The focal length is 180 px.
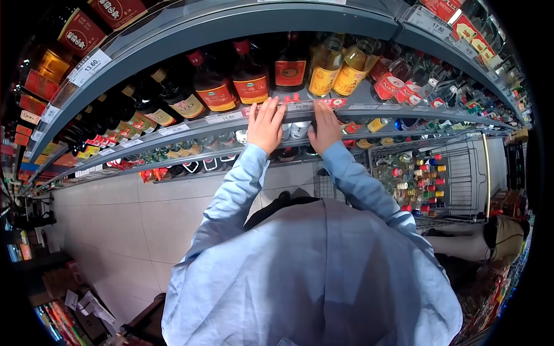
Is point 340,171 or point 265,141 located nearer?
point 340,171

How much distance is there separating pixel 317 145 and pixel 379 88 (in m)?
0.282

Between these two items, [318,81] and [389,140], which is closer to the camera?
[318,81]

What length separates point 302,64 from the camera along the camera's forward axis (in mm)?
352

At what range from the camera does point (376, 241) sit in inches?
7.48

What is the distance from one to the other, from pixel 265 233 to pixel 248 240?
2.4cm

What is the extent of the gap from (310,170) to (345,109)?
0.855m

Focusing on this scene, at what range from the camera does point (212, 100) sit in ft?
1.310

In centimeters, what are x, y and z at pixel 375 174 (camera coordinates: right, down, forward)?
(50.1, 1.8, 71.5)

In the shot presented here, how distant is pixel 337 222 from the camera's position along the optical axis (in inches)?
9.28

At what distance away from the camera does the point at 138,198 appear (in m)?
1.342

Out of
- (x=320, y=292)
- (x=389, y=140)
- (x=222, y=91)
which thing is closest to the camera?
(x=320, y=292)

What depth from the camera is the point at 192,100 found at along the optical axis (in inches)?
14.90

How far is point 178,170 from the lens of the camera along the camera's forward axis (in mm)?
1067

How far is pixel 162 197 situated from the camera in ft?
4.391

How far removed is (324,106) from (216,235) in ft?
1.247

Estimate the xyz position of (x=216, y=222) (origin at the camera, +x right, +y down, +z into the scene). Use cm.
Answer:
(-10.7, 10.7, 35.0)

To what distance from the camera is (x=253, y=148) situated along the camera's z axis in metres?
0.424

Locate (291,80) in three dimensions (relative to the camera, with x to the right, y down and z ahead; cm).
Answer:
(6.4, -23.9, 42.4)

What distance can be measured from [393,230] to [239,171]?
340mm

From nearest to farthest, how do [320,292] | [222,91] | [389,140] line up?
[320,292], [222,91], [389,140]

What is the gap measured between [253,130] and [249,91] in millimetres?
97
